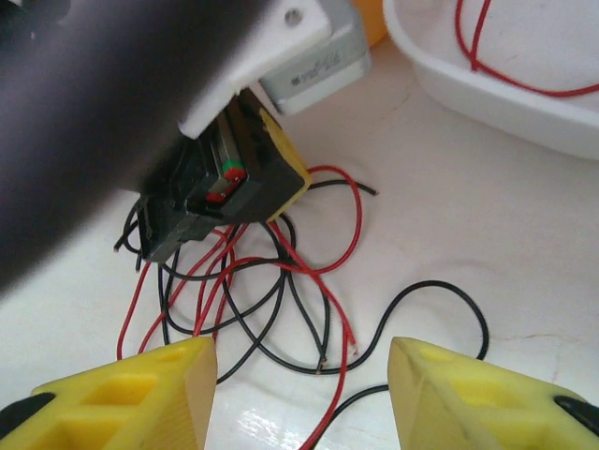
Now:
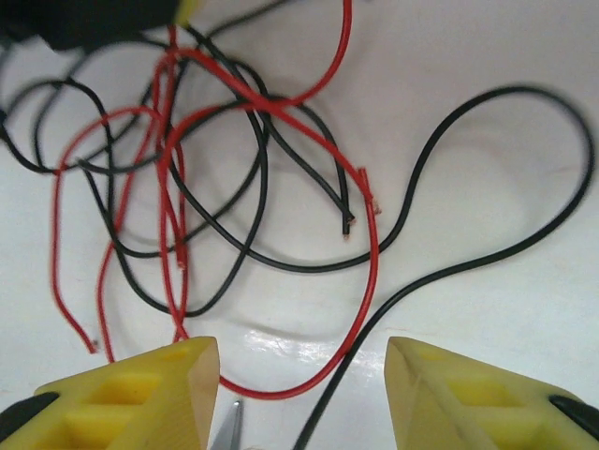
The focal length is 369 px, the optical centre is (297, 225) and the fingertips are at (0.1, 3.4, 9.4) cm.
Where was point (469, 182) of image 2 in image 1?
[419, 331]
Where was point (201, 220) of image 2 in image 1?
[231, 316]
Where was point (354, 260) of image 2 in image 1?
[330, 370]
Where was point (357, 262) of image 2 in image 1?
[332, 372]
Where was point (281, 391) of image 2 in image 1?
out of view
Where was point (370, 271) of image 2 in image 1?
[339, 380]
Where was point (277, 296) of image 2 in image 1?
[273, 384]
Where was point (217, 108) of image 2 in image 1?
[260, 259]
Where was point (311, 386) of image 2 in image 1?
out of view
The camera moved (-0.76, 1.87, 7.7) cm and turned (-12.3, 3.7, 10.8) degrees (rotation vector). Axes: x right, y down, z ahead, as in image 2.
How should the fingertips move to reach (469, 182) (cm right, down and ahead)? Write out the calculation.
Same point in image 1: (419, 331)
Lens distortion: small
With the camera's turn undone = (419, 331) rotated by (12.3, -3.7, -10.8) degrees = (399, 227)
Parallax in x = 399 - 469 = -70 px
Pixels from centre = 399 - 297 = 102 px
Depth = (focal length × move right - pixels from centre × move ahead) / parallax = (369 × (-0.76) - 102 × 7.7) / (-70) = (-280.44 - 785.4) / (-70) = -1065.84 / (-70) = 15.2 cm
Right of the camera = (x - centre x) × depth / focal length = (469 - 297) × 15.2 / 369 = 7.1 cm
Down from the camera = (y - centre y) × depth / focal length = (182 - 225) × 15.2 / 369 = -1.8 cm
From the fingertips = (right, down, depth) - fingertips = (7.1, -1.8, 15.2) - (0.1, 3.4, 9.4) = (7.0, -5.2, 5.8) cm
Would the fingertips close on that exact spot? no
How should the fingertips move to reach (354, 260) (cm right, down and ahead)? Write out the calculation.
Same point in image 1: (330, 370)
Lens distortion: small
With the camera's turn undone = (330, 370) rotated by (12.3, -3.7, -10.8) degrees = (323, 278)
Parallax in x = 323 - 354 = -31 px
Pixels from centre = 323 - 297 = 26 px
Depth = (focal length × move right - pixels from centre × move ahead) / parallax = (369 × (-0.76) - 26 × 7.7) / (-31) = (-280.44 - 200.2) / (-31) = -480.64 / (-31) = 15.5 cm
Right of the camera = (x - centre x) × depth / focal length = (354 - 297) × 15.5 / 369 = 2.4 cm
Down from the camera = (y - centre y) × depth / focal length = (260 - 225) × 15.5 / 369 = 1.5 cm
From the fingertips = (right, down, depth) - fingertips = (2.4, 1.5, 15.5) - (0.1, 3.4, 9.4) = (2.3, -1.9, 6.1) cm
Would the fingertips close on that exact spot? no
